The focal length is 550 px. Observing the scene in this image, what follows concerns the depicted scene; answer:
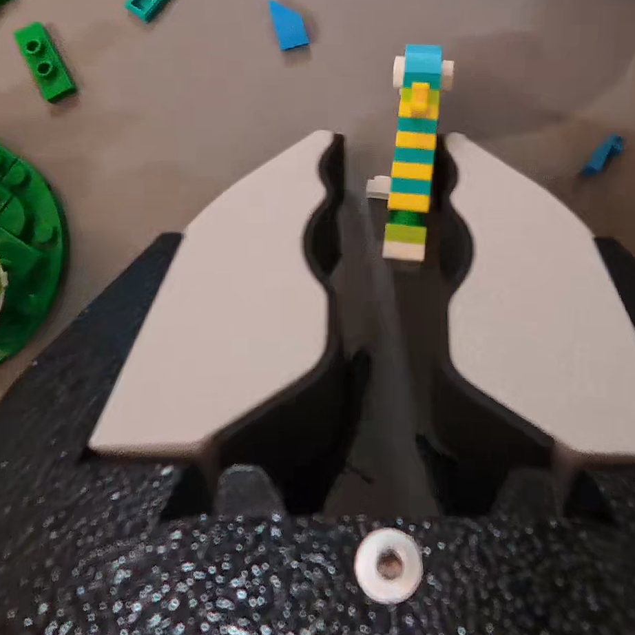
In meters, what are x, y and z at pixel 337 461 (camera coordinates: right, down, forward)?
(0.006, 0.032, 0.148)

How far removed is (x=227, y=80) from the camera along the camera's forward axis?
0.494 ft

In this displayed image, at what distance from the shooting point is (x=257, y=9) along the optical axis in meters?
0.149

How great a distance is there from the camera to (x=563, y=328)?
0.077 metres

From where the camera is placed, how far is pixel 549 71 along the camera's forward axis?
13.9cm

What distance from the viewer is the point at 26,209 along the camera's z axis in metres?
0.153

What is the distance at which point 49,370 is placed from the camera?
7.9 centimetres

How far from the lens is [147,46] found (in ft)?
0.503

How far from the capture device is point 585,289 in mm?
81

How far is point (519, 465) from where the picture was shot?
71 mm
